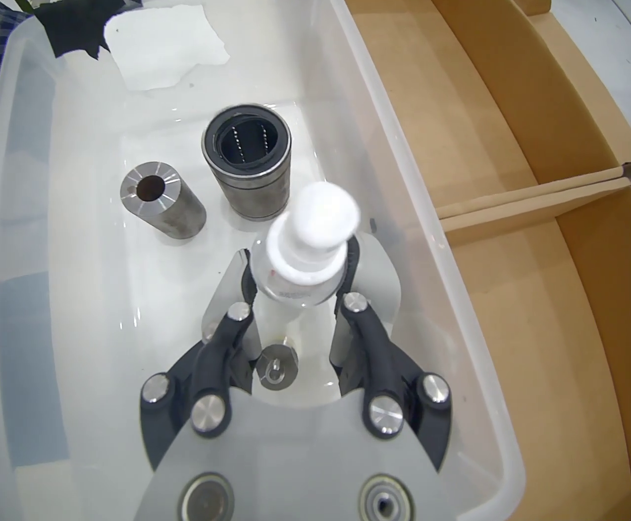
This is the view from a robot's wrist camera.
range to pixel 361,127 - 5.2 in.
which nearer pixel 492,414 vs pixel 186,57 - Pixel 492,414.
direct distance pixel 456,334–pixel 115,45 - 10.2 in.
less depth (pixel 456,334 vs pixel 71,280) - Pixel 456,334.
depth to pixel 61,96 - 5.6 in.
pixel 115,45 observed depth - 5.2 in.
